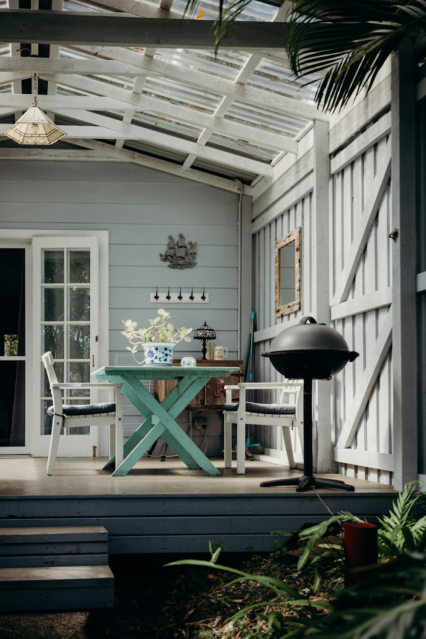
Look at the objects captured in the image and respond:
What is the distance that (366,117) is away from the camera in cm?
461

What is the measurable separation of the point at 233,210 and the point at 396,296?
3650mm

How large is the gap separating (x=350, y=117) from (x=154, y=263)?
115 inches

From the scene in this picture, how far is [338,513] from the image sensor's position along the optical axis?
324 cm

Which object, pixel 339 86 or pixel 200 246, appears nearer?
pixel 339 86

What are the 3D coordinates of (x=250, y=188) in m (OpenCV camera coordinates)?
(0.41, -1.45, 7.32)

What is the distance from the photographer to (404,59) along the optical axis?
403cm

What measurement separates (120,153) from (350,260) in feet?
11.2

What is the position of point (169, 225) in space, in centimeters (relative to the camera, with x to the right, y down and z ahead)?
(-47, -103, 721)

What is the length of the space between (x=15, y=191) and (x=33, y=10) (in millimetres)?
3545

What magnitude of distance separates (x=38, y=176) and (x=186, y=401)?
11.8 ft

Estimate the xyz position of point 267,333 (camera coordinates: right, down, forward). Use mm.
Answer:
(552, 144, 6684)

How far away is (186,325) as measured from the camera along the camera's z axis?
7.15m

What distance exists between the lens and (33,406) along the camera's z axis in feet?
22.4

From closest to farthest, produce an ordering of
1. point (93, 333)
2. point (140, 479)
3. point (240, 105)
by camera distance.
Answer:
1. point (140, 479)
2. point (240, 105)
3. point (93, 333)

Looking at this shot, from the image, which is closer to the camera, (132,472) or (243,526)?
(243,526)

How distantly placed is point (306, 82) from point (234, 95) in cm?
60

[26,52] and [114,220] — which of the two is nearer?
[26,52]

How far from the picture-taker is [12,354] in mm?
8312

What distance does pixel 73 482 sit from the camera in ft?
13.9

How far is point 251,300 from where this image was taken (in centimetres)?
732

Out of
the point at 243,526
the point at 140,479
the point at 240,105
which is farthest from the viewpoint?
the point at 240,105

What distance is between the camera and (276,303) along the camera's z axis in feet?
21.1
